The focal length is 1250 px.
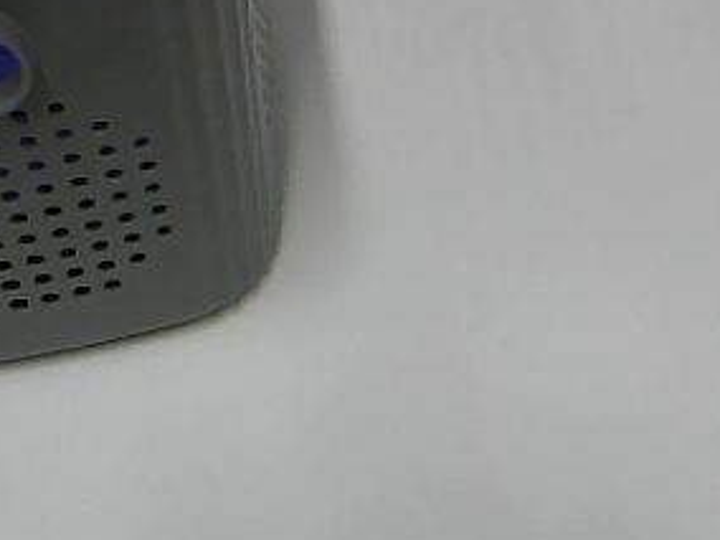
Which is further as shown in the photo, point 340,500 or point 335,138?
point 335,138

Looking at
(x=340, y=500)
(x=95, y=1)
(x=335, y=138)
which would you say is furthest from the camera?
(x=335, y=138)

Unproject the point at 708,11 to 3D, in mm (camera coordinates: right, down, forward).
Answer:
(147, -109, 537)

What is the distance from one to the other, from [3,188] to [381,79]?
202mm

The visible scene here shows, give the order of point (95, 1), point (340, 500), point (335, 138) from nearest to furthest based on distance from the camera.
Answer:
1. point (95, 1)
2. point (340, 500)
3. point (335, 138)

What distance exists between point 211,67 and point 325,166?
13.8cm

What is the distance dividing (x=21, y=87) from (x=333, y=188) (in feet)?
0.557

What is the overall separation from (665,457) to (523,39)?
0.683 feet

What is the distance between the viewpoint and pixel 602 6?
1.782 feet

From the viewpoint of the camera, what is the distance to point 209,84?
1.176 feet

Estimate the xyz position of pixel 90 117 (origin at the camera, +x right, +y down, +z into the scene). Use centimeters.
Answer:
(-7.5, -4.2, 34.9)

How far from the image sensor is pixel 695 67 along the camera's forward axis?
51.5cm

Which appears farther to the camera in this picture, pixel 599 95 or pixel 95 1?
pixel 599 95

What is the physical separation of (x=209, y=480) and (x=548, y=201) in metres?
0.168

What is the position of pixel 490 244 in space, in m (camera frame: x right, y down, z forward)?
(0.048, -0.009, 0.460)

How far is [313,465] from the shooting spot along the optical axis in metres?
0.403

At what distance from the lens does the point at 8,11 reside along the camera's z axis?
314mm

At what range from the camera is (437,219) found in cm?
46.9

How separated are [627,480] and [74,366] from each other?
190 mm

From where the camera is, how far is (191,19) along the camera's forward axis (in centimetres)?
33.7

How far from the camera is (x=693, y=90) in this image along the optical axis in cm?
50.7

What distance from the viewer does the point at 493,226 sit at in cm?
46.5

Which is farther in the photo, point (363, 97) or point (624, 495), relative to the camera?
point (363, 97)
